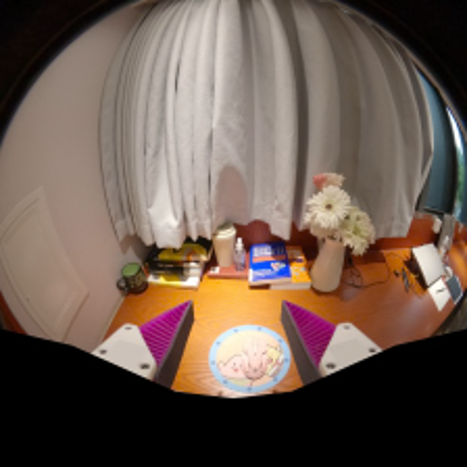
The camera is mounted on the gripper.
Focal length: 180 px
Not the length, the width: how wide is the blue book? -> approximately 13.8 cm
From this vantage point, how far off is the blue book? -> approximately 66.4 cm
